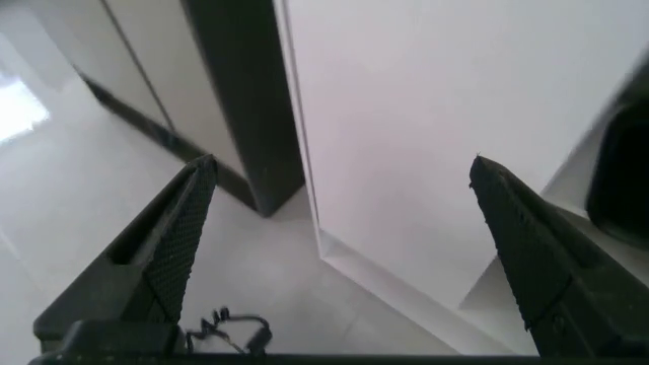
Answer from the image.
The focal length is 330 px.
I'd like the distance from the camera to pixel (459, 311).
45.0 cm.
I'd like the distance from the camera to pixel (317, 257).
65.4 cm.
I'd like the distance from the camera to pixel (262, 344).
56.1 cm.
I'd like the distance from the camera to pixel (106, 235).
75.2 cm.
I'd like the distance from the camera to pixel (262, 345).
56.1 cm.
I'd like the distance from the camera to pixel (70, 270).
70.5 cm.
